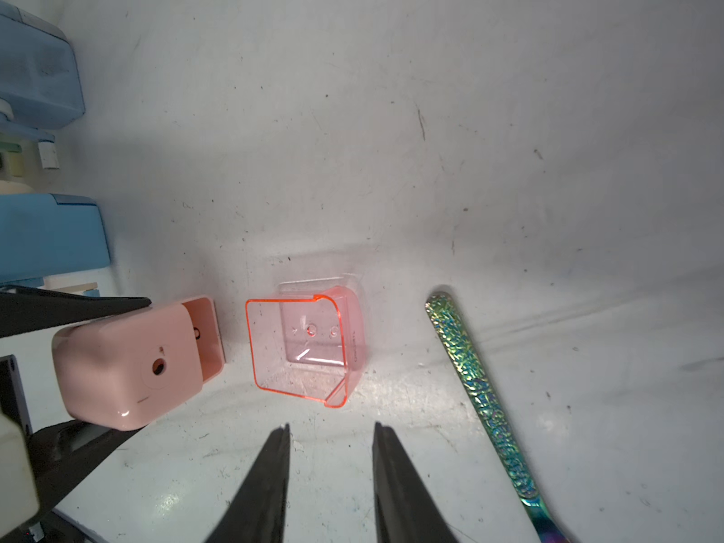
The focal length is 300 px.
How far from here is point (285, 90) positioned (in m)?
0.174

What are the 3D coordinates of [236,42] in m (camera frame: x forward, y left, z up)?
(0.180, 0.077, 0.131)

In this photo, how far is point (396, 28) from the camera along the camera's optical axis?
0.153 m

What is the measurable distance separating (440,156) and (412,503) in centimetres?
13.6

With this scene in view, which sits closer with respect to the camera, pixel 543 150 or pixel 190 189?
pixel 543 150

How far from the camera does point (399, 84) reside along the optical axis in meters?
0.156

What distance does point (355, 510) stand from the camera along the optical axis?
7.89 inches

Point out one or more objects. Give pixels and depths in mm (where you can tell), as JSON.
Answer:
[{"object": "clear red plastic tray", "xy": [305, 348]}, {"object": "desk", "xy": [521, 187], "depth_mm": 147}]

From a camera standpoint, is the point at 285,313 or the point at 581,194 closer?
the point at 581,194

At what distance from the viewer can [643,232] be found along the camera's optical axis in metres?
0.137

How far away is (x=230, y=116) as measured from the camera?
188 mm

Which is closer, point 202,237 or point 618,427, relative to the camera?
point 618,427

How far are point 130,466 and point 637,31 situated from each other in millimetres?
448

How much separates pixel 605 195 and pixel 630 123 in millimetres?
27

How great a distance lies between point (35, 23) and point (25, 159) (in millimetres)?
132

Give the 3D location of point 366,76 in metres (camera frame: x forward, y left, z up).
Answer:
(0.160, -0.001, 0.095)

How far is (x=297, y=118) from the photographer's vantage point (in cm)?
17.5

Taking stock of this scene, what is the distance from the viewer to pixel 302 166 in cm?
17.8
